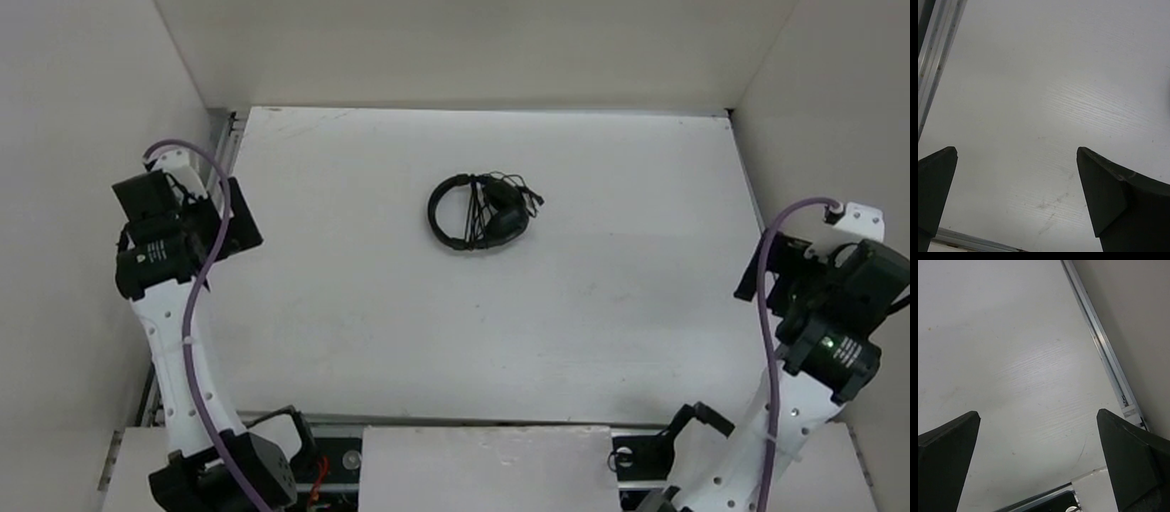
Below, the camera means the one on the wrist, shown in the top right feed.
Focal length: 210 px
Q1. Could you estimate how far the metal rail at column 926, row 89 is from the camera? Answer in inches. Return JSON.
A1. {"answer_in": 14.3}

Q2. Operator question: is the metal rail at column 926, row 89 on the right of the gripper? Return JSON.
A2. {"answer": false}

